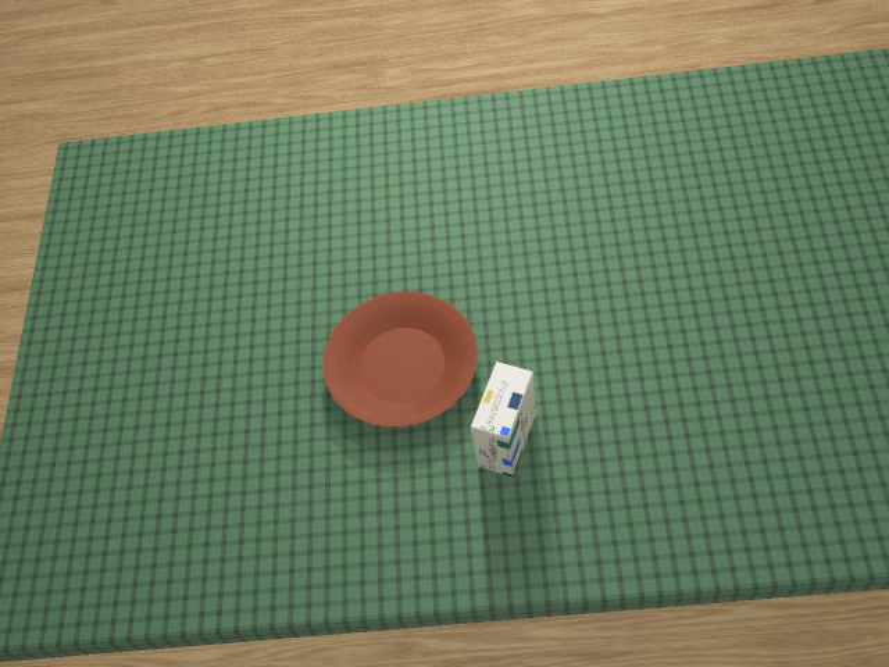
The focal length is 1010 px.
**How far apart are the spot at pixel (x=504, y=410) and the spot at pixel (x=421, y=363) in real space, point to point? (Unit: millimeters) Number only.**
147

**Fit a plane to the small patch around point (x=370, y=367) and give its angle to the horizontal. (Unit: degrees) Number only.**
0

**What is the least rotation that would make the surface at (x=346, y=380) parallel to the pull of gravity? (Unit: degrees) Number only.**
63

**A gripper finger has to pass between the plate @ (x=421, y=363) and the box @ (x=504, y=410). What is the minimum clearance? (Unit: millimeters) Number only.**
31

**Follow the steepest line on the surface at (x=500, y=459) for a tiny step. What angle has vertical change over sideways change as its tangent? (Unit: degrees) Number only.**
90

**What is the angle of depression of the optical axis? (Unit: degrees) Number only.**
58

